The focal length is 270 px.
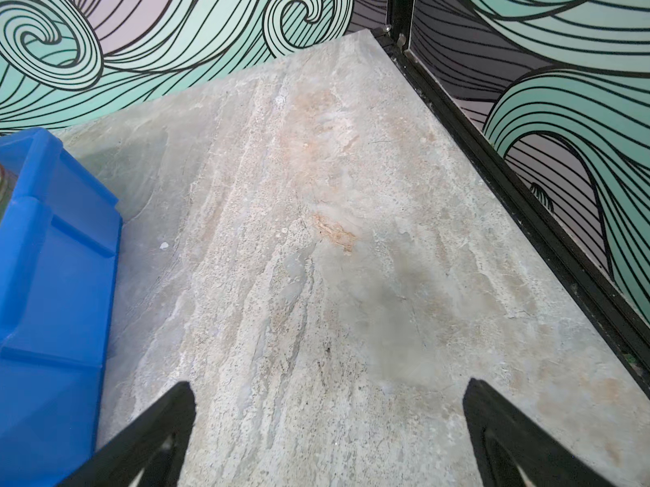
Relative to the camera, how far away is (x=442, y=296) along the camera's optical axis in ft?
0.71

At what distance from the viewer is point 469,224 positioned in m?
0.24

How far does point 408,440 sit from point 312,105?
1.099ft

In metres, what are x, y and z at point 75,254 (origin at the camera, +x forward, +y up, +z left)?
(0.219, -0.008, 0.197)

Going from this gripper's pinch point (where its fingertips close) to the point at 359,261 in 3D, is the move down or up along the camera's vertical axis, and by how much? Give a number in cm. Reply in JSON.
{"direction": "up", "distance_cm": 3.4}

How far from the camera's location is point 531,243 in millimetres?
225

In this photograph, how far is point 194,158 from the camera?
1.083 feet

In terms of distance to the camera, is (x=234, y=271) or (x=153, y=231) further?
(x=153, y=231)

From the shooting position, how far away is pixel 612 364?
180 millimetres

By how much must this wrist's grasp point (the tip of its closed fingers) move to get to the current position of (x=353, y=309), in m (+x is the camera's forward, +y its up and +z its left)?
(0.126, 0.000, -0.023)

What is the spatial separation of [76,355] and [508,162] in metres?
0.45

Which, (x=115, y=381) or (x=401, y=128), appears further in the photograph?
(x=401, y=128)

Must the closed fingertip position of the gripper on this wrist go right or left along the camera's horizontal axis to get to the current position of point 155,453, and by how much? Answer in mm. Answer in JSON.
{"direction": "left", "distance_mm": 49}

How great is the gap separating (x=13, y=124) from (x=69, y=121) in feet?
0.23

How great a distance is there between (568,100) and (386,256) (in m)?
0.21

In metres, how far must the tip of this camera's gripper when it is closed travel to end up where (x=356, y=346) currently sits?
0.12

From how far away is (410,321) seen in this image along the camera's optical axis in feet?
0.69

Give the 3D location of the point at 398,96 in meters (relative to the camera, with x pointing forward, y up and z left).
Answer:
(0.331, 0.168, -0.090)

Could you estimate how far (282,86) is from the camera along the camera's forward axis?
37.2 cm

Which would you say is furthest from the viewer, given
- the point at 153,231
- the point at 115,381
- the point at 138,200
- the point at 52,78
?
the point at 52,78

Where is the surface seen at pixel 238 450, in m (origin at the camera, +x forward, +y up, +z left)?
(0.188, -0.131, 0.059)

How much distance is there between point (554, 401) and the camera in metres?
0.18

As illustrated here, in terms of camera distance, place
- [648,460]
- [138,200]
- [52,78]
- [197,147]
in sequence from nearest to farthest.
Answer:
[648,460], [138,200], [197,147], [52,78]

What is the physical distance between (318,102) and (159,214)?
0.22m

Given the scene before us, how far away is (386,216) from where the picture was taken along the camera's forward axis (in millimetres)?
256

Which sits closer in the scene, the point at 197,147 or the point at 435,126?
the point at 435,126

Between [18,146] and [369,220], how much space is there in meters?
0.29
